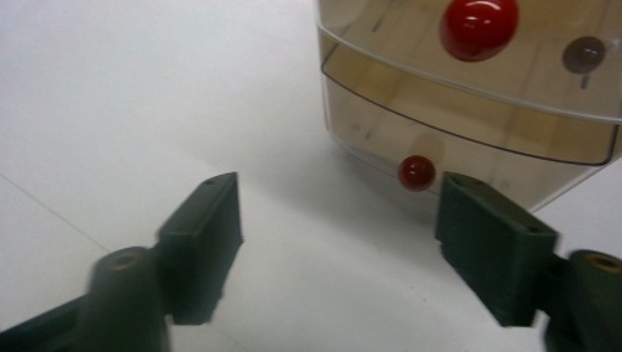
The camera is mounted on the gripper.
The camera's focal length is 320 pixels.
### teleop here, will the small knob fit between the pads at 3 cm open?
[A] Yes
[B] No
A

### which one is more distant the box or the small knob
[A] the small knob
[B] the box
B

